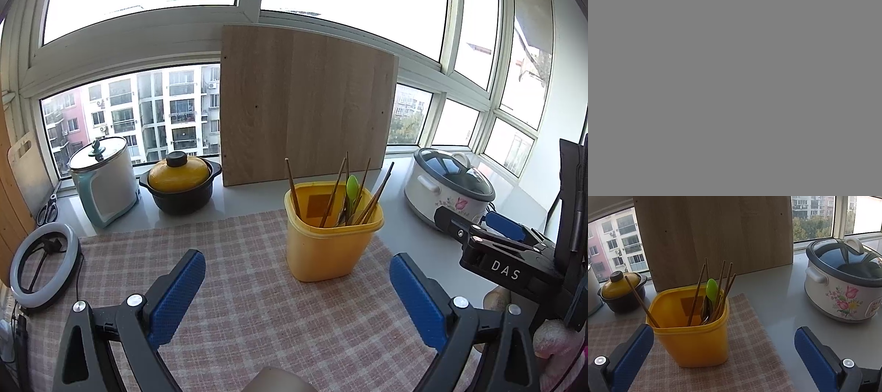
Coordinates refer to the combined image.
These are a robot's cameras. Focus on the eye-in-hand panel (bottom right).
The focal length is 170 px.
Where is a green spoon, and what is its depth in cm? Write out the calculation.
Pixel: (712, 289)
Edges: (709, 300), (713, 279)
Size in pixels = sqrt((713 - 709)**2 + (300 - 279)**2) = 21 px
Real size ~ 4.0 cm
Depth = focal length * real size / size in pixels = 170 * 4.0 / 21 = 32.4 cm
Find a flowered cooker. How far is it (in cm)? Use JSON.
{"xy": [849, 288], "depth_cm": 29.9}
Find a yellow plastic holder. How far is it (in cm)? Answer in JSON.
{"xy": [693, 332], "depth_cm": 24.1}
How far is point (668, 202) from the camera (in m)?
0.486
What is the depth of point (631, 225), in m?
0.592
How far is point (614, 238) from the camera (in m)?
0.594
